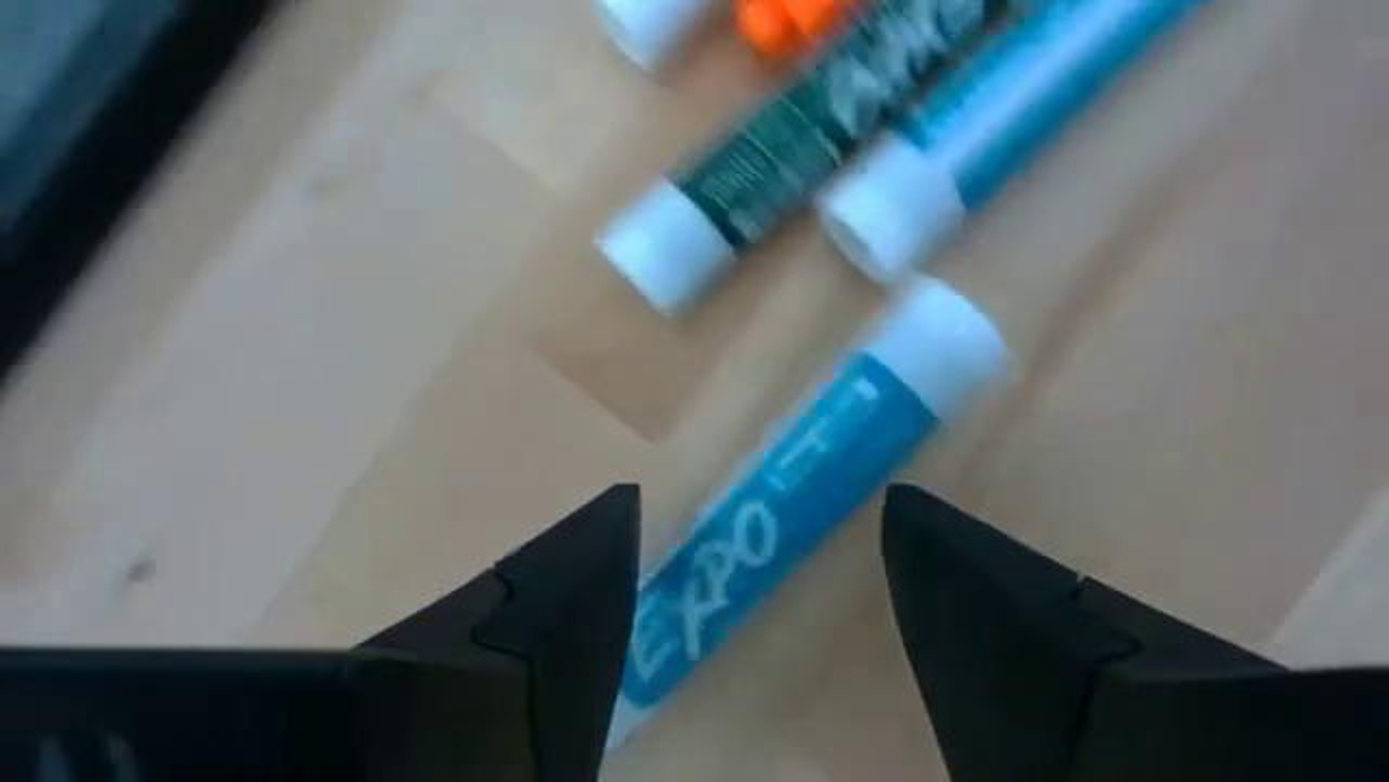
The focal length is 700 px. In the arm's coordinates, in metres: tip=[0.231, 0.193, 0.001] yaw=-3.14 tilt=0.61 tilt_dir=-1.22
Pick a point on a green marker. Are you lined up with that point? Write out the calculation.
Green marker: pixel (710, 209)
Going straight down, the gripper lands at: (766, 519)
Gap right in the picture ≈ -0.007 m
Gap up in the picture ≈ 0.051 m
Picture right, in the arm's axes = (cos(yaw), sin(yaw)) = (cos(-3.14), sin(-3.14)) = (-1.000, -0.002)
Picture up, in the arm's axes = (-sin(yaw), cos(yaw)) = (0.002, -1.000)
Move = gap right × picture right + gap up × picture up = -0.007 × (-1.000, -0.002) + 0.051 × (0.002, -1.000) = (0.007, -0.051) m
Goal = tip + move = (0.231, 0.193) + (0.007, -0.051) = (0.238, 0.142) m
Distance to move = √(0.007² + (-0.051)²) = 0.051 m
Lined up (within 0.02 m)? 0.051 ≥ 0.02, so no
